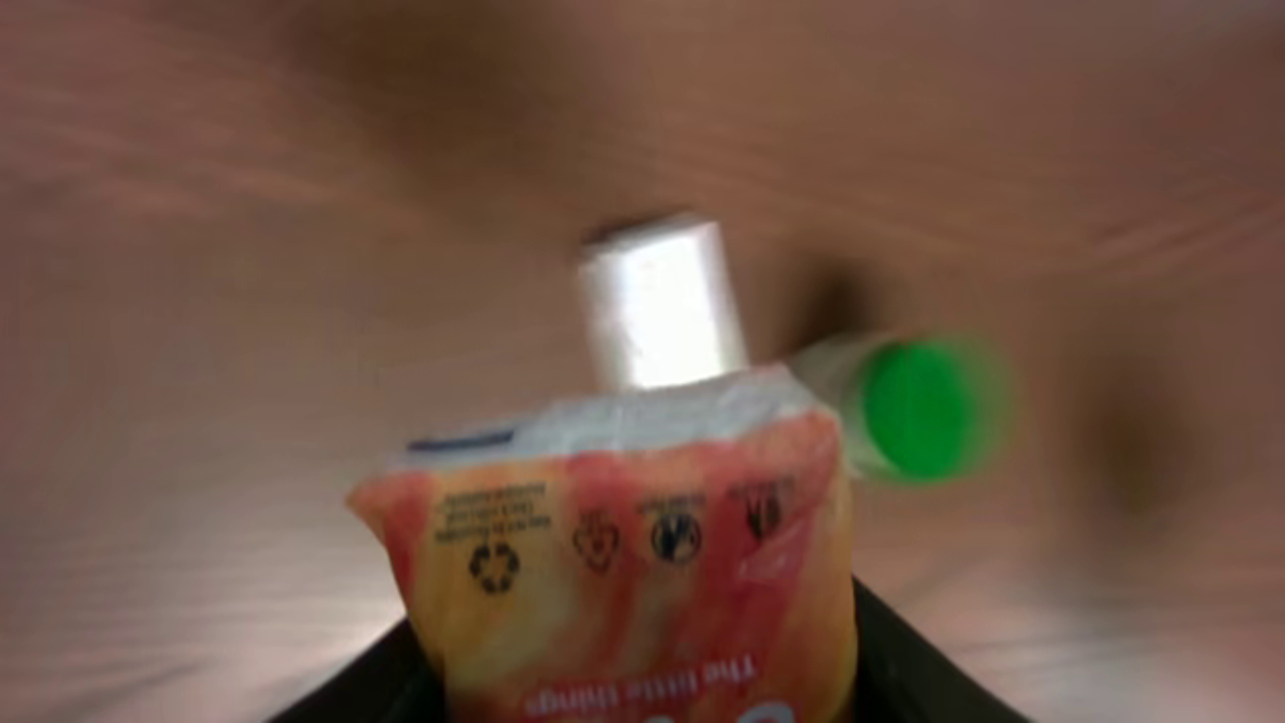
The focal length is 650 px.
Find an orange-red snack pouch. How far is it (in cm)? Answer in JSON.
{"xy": [625, 543], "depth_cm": 6.4}
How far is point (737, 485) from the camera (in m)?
0.06
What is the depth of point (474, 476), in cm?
6.6
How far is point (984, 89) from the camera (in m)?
0.41
